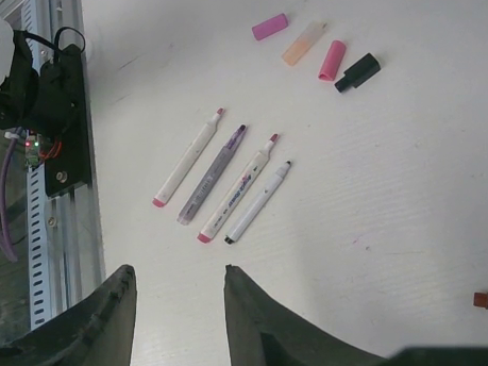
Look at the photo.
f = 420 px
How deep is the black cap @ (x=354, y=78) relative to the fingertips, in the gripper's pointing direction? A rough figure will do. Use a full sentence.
Projected onto the approach axis, the distance from the fingertips to the black cap @ (x=354, y=78) comes to 0.21 meters.
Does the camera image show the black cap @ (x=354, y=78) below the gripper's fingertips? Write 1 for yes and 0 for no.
0.
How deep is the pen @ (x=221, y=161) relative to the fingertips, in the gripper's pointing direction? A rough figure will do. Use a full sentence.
Projected onto the approach axis, the distance from the fingertips to the pen @ (x=221, y=161) comes to 0.20 meters.
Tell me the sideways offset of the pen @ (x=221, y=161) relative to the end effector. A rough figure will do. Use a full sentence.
The horizontal offset in the image from the tool tip to the pen @ (x=221, y=161) is 0.03 meters to the right.
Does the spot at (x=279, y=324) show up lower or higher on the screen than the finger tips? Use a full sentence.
In the camera image, the spot at (x=279, y=324) appears lower than the finger tips.
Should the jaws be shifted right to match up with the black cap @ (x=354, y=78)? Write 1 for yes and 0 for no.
1
